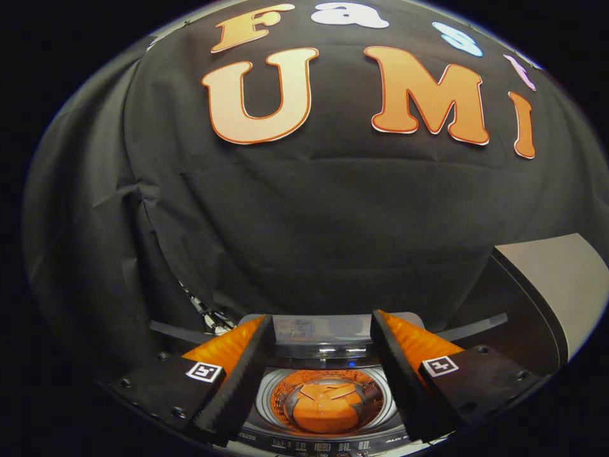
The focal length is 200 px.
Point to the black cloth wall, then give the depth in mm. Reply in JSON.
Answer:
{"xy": [321, 216], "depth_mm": 595}

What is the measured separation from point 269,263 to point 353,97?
65.0 centimetres

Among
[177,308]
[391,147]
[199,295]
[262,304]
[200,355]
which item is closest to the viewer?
[200,355]

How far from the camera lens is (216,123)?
495 millimetres

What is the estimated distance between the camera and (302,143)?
0.505 m

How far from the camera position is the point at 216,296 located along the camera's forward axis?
71.7 centimetres

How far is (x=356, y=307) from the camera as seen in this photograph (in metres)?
0.753

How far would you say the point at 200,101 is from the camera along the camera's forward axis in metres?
0.460

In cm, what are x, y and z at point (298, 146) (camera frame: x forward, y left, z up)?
(51.0, 2.0, 25.4)

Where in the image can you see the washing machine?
(321,330)

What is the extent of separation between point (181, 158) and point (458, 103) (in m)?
0.900

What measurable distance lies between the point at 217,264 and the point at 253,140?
1.642ft

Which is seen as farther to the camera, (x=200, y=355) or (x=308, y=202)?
(x=308, y=202)

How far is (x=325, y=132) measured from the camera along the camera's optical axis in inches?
18.94

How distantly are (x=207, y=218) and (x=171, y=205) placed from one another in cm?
14.1

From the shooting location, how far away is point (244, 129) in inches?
19.69

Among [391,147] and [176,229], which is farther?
[176,229]

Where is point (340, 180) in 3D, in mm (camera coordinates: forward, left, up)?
(540, -96, 151)

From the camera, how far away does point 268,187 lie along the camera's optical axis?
0.576m
